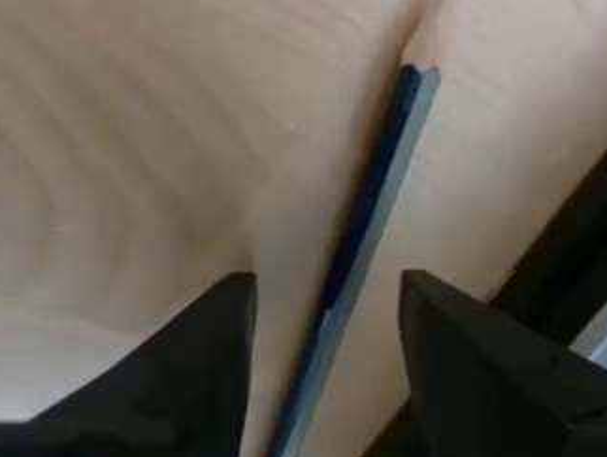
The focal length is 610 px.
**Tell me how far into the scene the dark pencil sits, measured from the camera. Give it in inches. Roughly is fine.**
3 inches

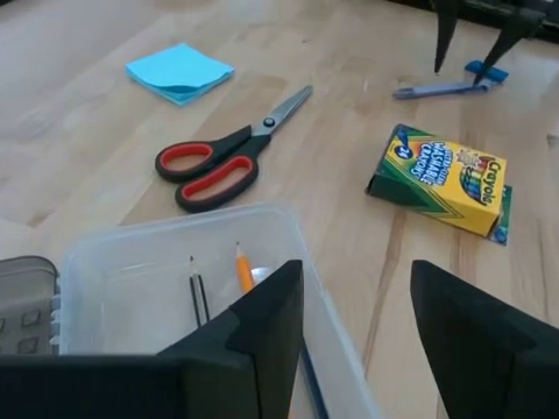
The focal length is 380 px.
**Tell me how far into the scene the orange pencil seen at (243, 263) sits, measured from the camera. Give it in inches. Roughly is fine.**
10 inches

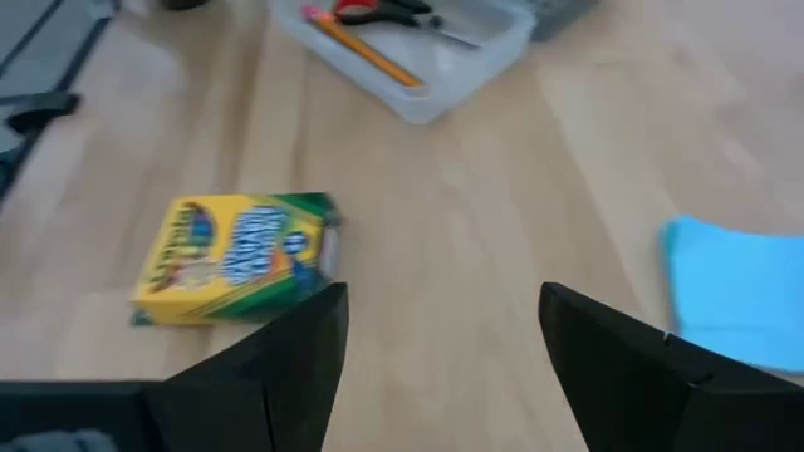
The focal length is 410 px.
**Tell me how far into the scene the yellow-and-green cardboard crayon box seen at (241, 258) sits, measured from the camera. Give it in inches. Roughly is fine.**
9 inches

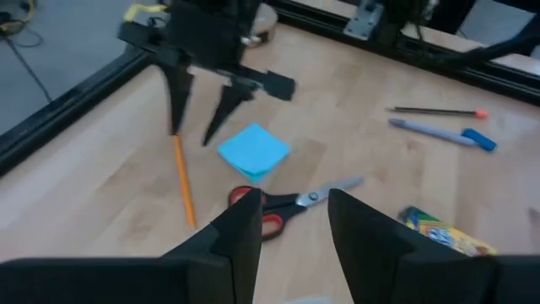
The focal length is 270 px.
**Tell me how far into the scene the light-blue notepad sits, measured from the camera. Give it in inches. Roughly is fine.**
15 inches

